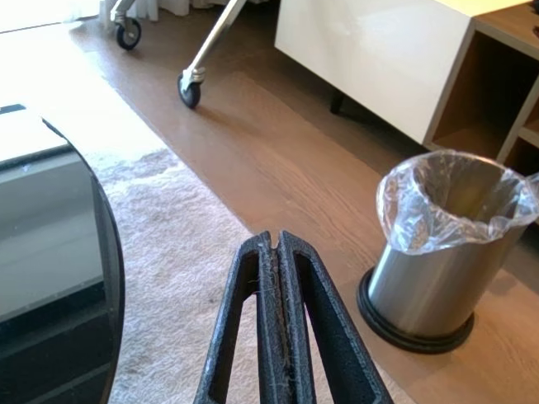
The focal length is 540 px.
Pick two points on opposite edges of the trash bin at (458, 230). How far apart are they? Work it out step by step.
True size ≈ 36.3 cm
Edge pixels: (434, 352), (474, 155)
Apparent size = sqrt((474 - 434)^2 + (352 - 155)^2) = 201 px
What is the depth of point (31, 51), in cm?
175.4
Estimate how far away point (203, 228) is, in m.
1.217
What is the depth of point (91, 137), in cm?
143.1
